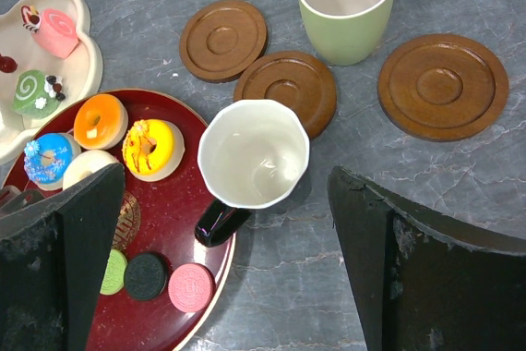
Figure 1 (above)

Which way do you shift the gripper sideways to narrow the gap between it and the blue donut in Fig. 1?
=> Left.
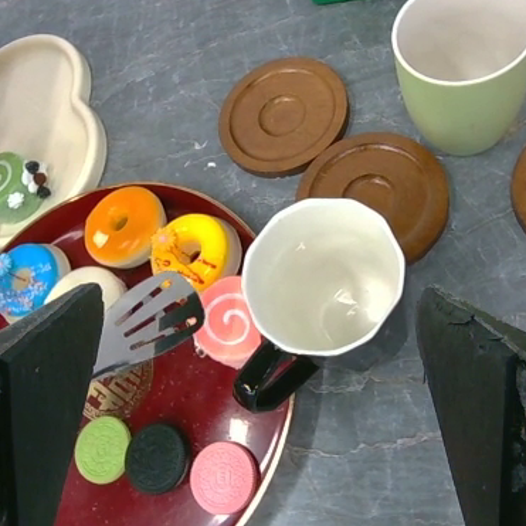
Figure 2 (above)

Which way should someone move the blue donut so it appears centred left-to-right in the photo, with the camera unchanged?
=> Right.
